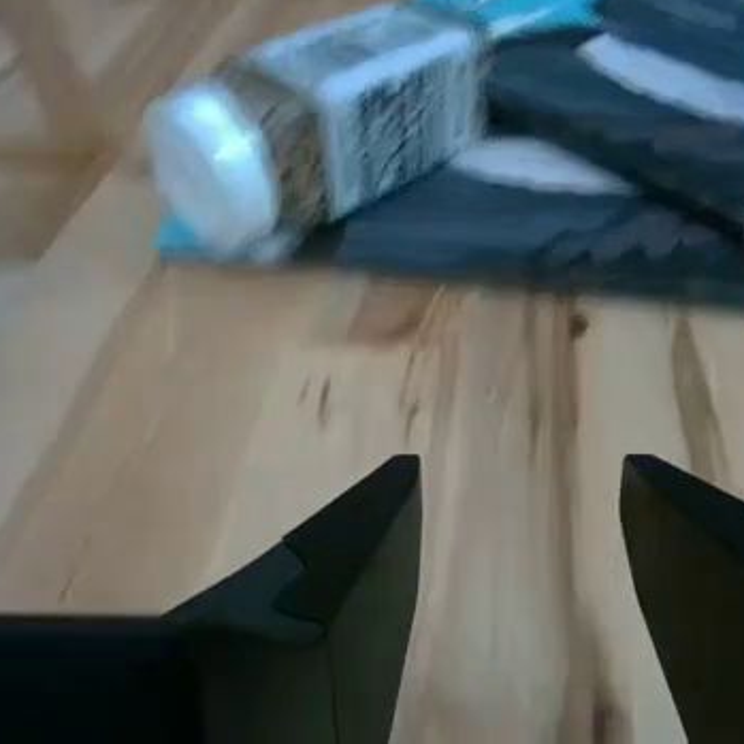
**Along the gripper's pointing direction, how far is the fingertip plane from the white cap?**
8.9 centimeters

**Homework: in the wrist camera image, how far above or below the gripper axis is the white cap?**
up: 4.9 centimeters

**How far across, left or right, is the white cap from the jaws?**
left: 7.0 centimeters

